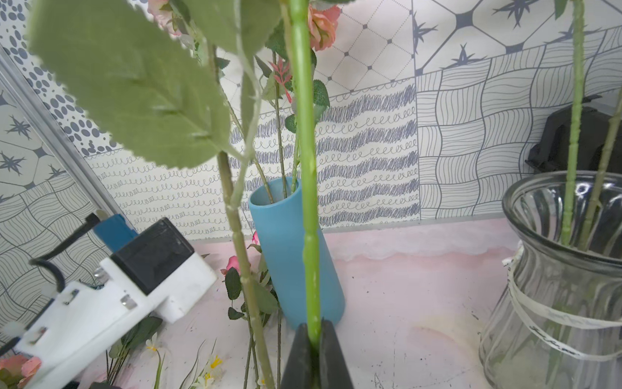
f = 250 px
Q1. Give me the depth of the spot at (107, 174).
A1. Around 64.2 centimeters.

Q2. Depth to the spot at (113, 263), please.
A2. Roughly 11.6 centimeters from the viewpoint.

Q3. Ranking the spot at (370, 186) and the spot at (502, 316) by distance from the camera, which comes out farther?
A3. I'd go with the spot at (370, 186).

Q4. Please report the distance between the lens and the spot at (293, 223).
A4. 28.5 centimeters, roughly.

Q5. i need the depth for the spot at (21, 266)
A5. About 52.0 centimeters.

Q6. How far does the spot at (458, 237) lie from the point of view of this shot?
A6. Roughly 45.0 centimeters from the viewpoint.

Q7. How much is the distance from the spot at (370, 186) to the spot at (293, 223)?
A7. It's about 27.8 centimeters.

